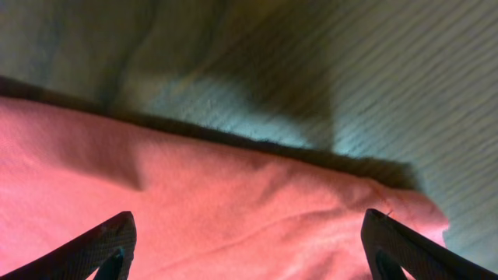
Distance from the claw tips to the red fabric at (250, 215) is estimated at 0.022 meters.
